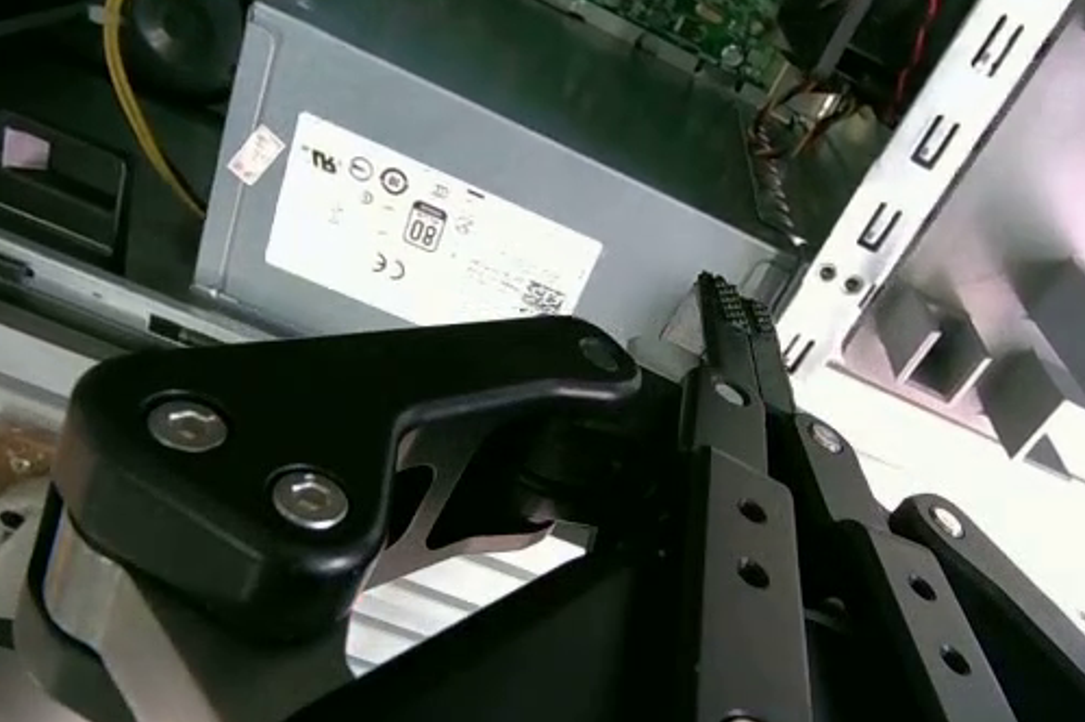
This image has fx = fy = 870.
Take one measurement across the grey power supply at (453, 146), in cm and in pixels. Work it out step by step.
Real span ≈ 14.8 cm
Opposite edges: (225, 142), (747, 152)
Apparent span = sqrt((747 - 225)^2 + (152 - 142)^2) = 522 px
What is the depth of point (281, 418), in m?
0.08
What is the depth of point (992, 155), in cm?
35.3
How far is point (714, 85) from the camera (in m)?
0.34
